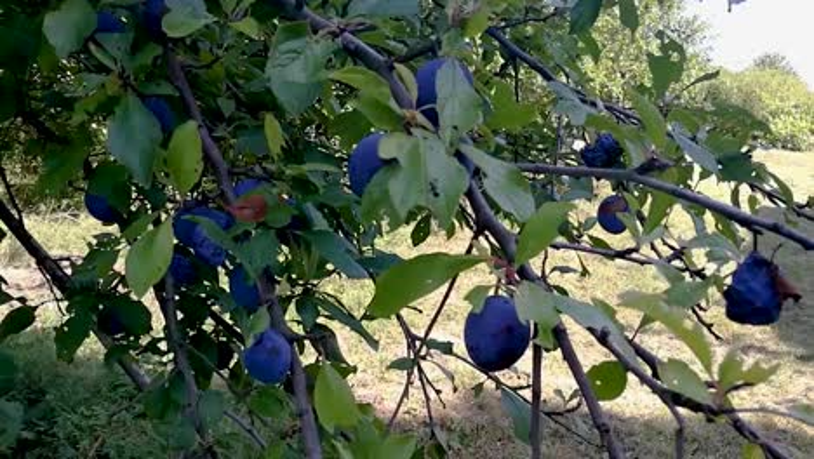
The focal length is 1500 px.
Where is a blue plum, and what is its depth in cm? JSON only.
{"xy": [496, 334], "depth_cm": 84.2}
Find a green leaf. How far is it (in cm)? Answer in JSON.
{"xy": [416, 280], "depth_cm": 76.3}
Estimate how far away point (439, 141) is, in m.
0.770
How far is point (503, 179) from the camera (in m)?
0.796
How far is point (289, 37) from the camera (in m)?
0.883
